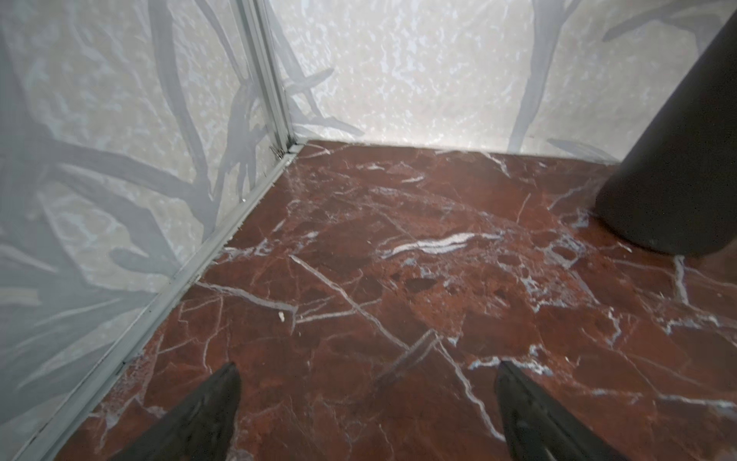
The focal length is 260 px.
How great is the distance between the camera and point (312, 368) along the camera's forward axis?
0.19 meters

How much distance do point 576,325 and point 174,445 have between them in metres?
0.25

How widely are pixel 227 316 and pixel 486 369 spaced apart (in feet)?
0.68

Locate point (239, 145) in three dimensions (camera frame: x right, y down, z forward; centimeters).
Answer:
(-19.5, -12.0, 39.4)

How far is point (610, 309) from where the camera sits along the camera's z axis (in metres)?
0.21

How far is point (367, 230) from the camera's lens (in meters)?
0.28

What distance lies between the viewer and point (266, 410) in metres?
0.17

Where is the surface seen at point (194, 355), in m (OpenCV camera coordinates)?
(-0.132, 0.090, 0.198)

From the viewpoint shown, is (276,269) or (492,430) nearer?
(492,430)

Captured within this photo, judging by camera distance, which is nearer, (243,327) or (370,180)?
(243,327)

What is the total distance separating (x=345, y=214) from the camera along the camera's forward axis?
0.30 meters

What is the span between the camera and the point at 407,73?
14.88 inches

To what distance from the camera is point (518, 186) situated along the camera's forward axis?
32.0 cm

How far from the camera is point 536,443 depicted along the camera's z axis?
0.08 metres

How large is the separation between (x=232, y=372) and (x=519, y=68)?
1.428 feet

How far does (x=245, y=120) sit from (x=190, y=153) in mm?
111
